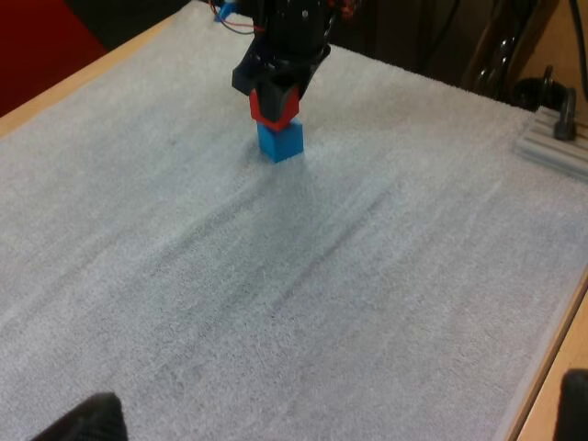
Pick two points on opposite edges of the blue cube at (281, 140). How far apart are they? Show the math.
True size ≈ 5.3 cm
Edge pixels: (259, 143), (302, 138)
Size in the image = √((302 - 259)² + (143 - 138)²) = 43 px
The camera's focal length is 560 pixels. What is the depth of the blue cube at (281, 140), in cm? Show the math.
Distance = focal length · true size / size in the image = 560 · 5.3 / 43 = 69.0 cm
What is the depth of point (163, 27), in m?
0.87
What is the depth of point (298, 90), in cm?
57.2
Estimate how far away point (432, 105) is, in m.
0.72
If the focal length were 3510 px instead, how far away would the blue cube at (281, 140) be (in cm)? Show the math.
Distance = focal length · true size / size in the image = 3510 · 5.3 / 43 = 432.6 cm
